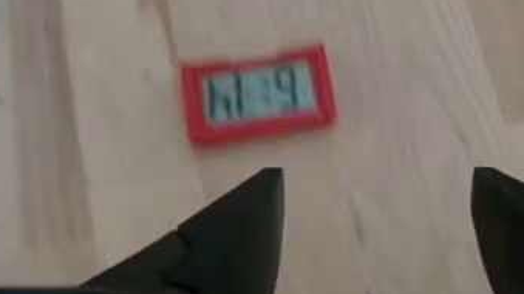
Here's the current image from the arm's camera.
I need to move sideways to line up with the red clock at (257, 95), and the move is 1.6 in left.
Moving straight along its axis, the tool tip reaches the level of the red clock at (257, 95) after 4.1 in.
